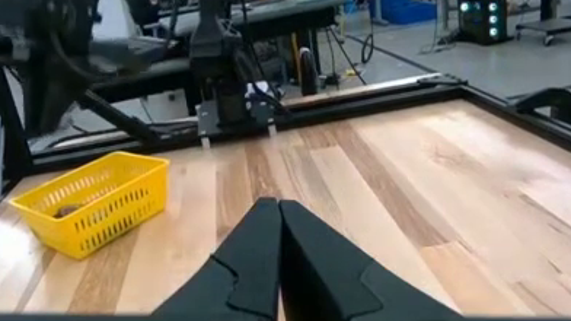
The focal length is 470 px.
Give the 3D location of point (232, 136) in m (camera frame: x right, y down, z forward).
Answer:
(-0.087, -0.039, 0.750)

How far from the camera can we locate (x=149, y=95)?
113.0 centimetres

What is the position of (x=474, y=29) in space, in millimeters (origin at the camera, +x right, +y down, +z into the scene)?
(1835, -1288, 4792)

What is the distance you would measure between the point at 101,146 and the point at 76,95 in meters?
0.330

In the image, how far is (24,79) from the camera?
450mm

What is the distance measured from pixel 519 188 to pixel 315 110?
0.368 m

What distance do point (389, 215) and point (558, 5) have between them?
18.150 feet

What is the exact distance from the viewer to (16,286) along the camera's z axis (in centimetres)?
44.1

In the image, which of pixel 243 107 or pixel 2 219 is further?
pixel 243 107

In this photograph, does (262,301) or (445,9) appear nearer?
(262,301)

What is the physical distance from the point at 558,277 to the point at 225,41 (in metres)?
0.500

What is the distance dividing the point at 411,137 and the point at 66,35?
45.4cm

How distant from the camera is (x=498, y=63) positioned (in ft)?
13.557

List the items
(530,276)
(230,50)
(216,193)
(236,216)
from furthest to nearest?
1. (230,50)
2. (216,193)
3. (236,216)
4. (530,276)

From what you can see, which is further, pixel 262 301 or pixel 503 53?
pixel 503 53

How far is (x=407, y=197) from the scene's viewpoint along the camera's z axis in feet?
1.673

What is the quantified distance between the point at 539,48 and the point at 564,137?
14.174 feet

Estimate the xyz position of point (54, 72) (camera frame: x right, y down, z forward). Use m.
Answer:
(-0.232, -0.088, 0.448)

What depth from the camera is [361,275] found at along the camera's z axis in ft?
0.232

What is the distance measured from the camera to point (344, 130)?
0.724 metres

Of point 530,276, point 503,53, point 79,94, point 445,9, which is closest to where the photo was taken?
point 530,276

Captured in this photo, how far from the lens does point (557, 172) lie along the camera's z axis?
1.703 feet

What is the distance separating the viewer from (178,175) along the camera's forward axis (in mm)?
653
